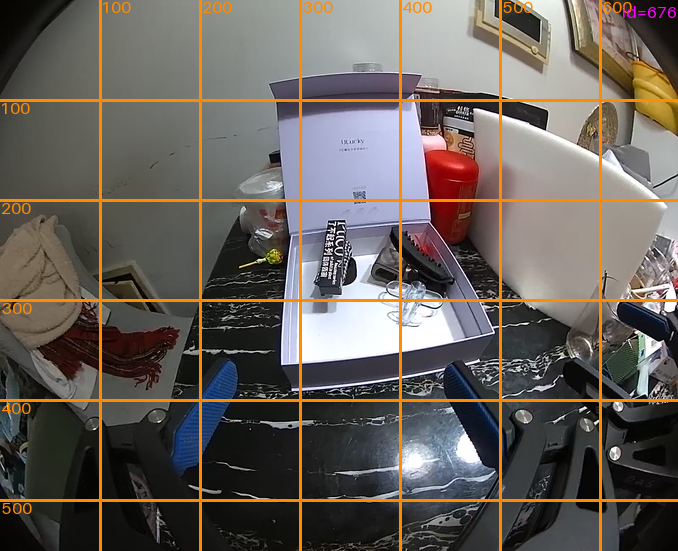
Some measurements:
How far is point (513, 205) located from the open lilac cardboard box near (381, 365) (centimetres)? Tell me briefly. Roughly 29.2 centimetres in a straight line.
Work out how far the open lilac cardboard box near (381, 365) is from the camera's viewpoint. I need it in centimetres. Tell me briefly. Around 25.0 centimetres.
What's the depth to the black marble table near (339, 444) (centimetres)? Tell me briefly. Roughly 22.8 centimetres.
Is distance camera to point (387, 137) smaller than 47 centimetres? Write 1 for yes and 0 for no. 1
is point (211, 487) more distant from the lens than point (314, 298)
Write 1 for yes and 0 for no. 0
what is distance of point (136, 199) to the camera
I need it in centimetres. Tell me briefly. Roughly 53.8 centimetres.
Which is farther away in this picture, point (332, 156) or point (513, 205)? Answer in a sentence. Point (332, 156) is deeper.
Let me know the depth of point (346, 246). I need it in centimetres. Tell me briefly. Estimated at 37.3 centimetres.
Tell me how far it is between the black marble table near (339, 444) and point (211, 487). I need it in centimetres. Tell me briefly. 15.0 centimetres or so.
